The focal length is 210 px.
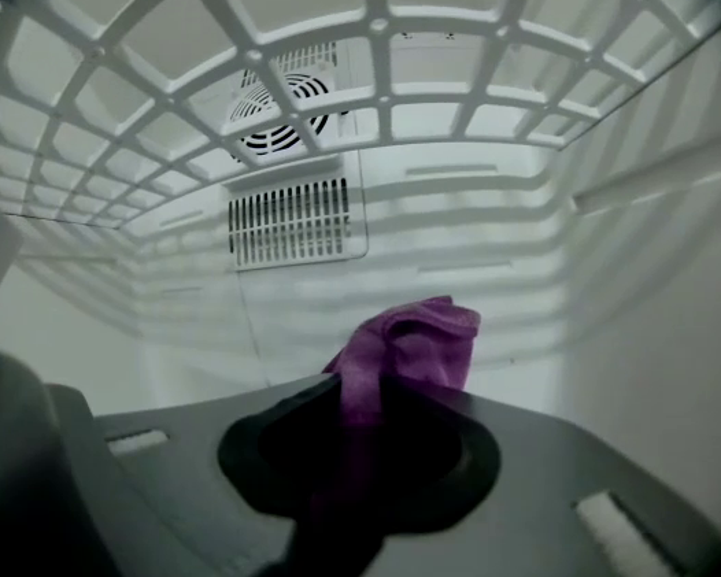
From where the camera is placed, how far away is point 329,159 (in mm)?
106

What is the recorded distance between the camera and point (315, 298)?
0.387 feet

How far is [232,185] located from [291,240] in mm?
63

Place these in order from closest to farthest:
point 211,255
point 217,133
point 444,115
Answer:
1. point 217,133
2. point 444,115
3. point 211,255

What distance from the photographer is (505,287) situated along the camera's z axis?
0.336ft

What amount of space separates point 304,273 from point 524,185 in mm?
141

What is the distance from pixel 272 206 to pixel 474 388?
16.5 centimetres

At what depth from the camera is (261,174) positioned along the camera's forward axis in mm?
113

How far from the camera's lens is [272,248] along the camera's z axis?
0.120 meters

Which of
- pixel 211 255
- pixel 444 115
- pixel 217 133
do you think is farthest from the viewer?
pixel 211 255

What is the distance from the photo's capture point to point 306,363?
0.120 meters

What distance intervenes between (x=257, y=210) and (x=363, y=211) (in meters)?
0.069

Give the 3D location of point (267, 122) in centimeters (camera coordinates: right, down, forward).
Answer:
(-3.5, -6.1, 6.0)

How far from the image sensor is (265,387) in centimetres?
12.5

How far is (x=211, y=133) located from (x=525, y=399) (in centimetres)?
21.3

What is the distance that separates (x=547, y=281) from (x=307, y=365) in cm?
15.2

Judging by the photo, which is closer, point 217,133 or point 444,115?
point 217,133

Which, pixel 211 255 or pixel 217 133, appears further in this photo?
pixel 211 255

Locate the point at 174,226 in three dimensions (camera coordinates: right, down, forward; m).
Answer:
(-0.150, -0.048, 0.130)

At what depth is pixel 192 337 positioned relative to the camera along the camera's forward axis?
132 mm

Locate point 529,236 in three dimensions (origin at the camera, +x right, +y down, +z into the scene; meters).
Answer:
(0.098, -0.029, 0.098)

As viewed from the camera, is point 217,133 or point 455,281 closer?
point 217,133

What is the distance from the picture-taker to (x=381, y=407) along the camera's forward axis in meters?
0.097
